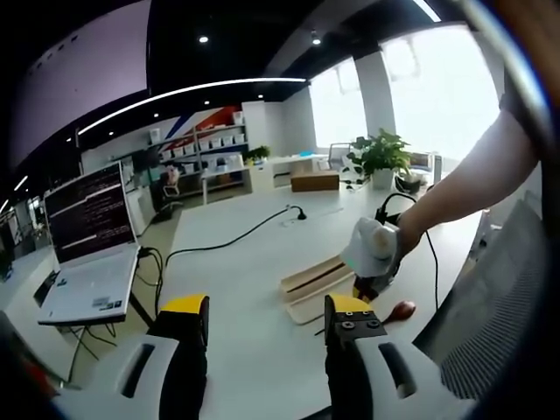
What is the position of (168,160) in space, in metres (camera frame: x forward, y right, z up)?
(4.672, -3.159, 1.532)

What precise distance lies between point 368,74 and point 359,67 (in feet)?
0.92

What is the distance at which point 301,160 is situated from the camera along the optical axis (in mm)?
3608

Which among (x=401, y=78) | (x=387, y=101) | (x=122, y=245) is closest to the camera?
(x=122, y=245)

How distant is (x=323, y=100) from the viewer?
3.72 meters

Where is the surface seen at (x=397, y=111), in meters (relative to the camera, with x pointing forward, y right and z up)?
(2.034, 1.849, 1.524)

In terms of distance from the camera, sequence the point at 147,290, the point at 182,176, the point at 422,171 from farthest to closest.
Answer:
the point at 182,176, the point at 147,290, the point at 422,171

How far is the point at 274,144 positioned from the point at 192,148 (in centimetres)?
253.2

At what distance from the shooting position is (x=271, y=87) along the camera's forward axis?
4.64 metres

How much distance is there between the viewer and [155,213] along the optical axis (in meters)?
3.72

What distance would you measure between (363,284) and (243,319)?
240 mm

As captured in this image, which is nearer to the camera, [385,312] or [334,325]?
[334,325]

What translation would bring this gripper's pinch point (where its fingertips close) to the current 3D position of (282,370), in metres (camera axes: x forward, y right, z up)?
(0.086, 0.013, -0.196)

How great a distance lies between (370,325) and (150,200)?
4631mm

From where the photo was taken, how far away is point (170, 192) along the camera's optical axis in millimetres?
3969

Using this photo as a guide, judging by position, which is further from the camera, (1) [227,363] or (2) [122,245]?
(2) [122,245]

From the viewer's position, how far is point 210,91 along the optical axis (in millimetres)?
4261

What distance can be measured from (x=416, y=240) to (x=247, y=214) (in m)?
0.76

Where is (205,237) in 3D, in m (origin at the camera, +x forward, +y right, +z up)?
(0.709, -0.284, -0.102)

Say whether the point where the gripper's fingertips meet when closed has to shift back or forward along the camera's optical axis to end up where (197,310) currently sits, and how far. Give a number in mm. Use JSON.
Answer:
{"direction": "back", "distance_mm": 38}

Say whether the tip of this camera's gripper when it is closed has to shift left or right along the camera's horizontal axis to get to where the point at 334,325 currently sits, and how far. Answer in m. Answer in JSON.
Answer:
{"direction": "right", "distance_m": 0.031}

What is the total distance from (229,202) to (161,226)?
2913 millimetres

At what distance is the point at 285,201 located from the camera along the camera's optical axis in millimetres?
1004

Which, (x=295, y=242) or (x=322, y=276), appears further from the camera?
(x=295, y=242)

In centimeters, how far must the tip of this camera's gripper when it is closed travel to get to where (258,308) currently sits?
27.4

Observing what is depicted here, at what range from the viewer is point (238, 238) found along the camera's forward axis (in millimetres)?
655

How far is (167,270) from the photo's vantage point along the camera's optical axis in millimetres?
506
